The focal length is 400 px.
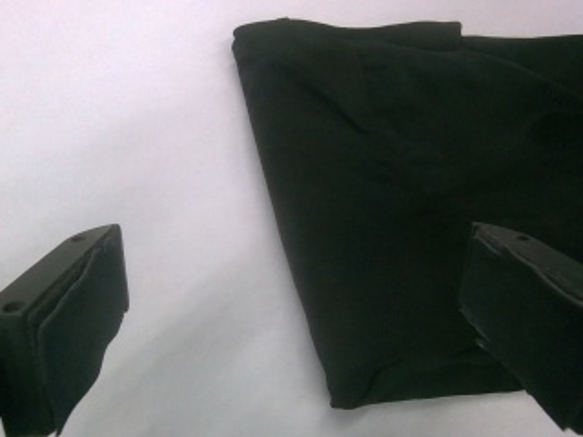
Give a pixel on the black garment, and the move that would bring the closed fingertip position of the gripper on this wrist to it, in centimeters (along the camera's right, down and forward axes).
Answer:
[414, 164], offset (6.2, -3.4, 9.0)

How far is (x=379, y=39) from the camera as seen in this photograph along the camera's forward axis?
0.242 meters

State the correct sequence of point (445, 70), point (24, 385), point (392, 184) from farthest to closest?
point (445, 70) > point (392, 184) > point (24, 385)

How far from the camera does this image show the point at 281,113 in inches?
7.89

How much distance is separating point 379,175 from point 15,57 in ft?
0.623

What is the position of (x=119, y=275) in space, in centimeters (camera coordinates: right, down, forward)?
(-4.0, 1.3, 8.9)

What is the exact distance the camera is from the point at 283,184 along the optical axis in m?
0.181

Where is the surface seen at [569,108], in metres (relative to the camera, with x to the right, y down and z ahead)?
(0.161, -0.064, 0.246)

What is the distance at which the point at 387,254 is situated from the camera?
0.175m

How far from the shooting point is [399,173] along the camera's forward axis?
19.9 centimetres

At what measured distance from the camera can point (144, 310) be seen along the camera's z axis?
0.141m

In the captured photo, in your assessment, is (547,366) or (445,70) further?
(445,70)

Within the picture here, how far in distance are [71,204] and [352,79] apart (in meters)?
0.158

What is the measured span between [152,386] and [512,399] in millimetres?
134

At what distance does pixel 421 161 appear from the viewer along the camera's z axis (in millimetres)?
206

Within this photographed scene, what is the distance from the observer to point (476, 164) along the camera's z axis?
8.35 inches

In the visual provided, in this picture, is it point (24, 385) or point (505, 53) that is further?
point (505, 53)

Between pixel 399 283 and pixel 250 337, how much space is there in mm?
66
